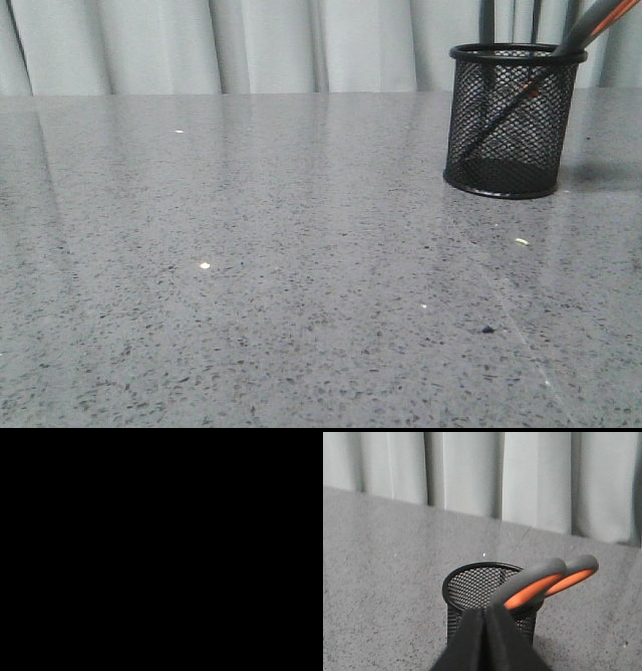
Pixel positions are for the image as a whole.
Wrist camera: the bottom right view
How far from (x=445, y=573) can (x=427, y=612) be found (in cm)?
9.4

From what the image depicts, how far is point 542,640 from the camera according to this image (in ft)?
1.452

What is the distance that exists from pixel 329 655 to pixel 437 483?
44.3 cm

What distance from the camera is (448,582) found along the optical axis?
35.9 centimetres

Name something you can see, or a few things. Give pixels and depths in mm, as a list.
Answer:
- bucket [471, 583]: 382 mm

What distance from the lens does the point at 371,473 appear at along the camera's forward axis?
82.9 centimetres

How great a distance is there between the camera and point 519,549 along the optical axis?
2.084 feet

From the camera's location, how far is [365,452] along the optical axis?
818mm

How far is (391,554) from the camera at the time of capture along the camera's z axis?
604mm

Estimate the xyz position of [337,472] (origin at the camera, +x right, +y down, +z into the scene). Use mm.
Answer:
(-305, -167, 833)

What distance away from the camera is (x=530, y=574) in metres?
0.257

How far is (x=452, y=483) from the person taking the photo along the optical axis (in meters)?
0.741

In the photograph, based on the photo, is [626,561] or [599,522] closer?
[626,561]

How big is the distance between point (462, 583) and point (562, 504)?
1.204 feet

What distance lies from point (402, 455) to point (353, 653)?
1.447 ft

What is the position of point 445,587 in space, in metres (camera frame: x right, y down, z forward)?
(-0.032, 0.032, 0.348)

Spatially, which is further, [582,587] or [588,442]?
[588,442]
